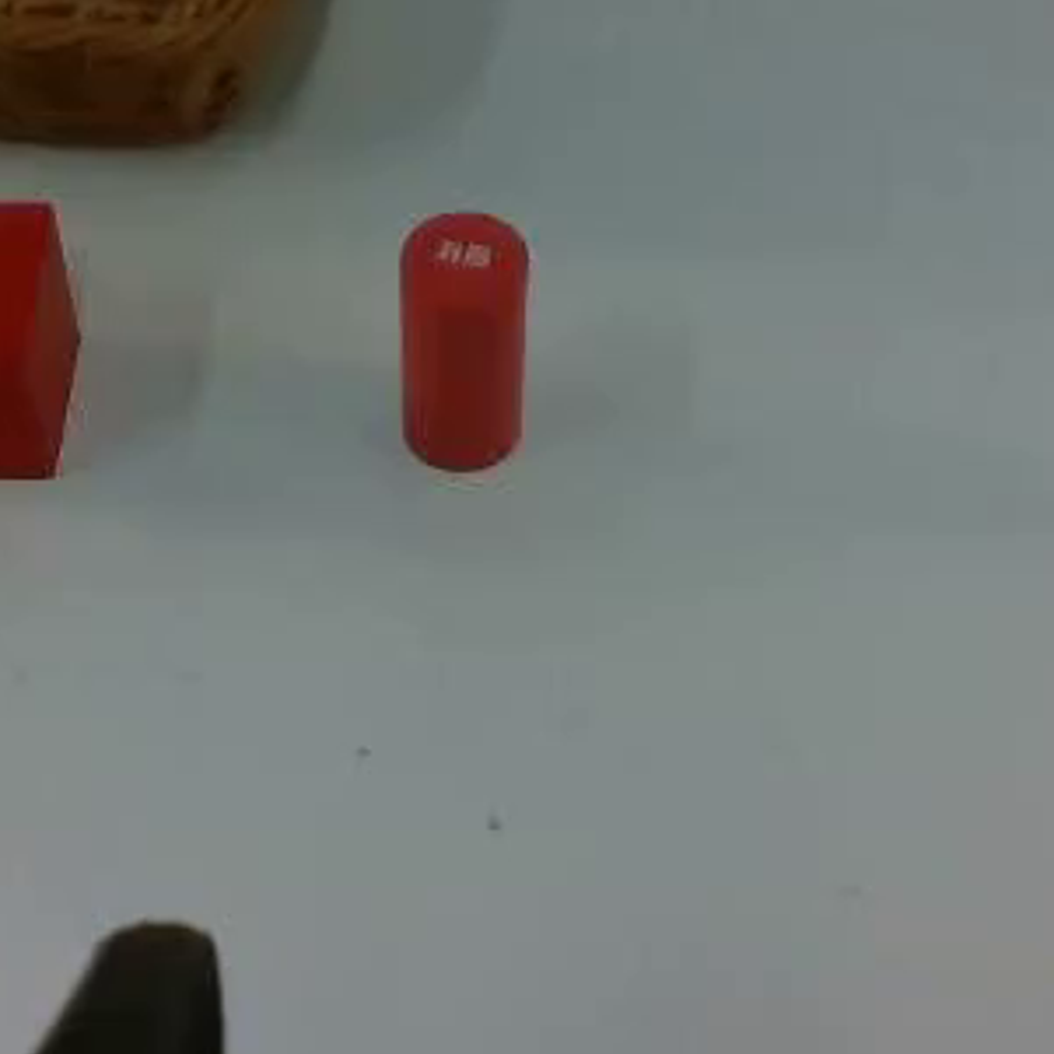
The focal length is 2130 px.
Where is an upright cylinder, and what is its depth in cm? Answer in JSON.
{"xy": [463, 341], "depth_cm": 47.8}
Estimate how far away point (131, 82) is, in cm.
56.7
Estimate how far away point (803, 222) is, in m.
0.57
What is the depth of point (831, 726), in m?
0.46
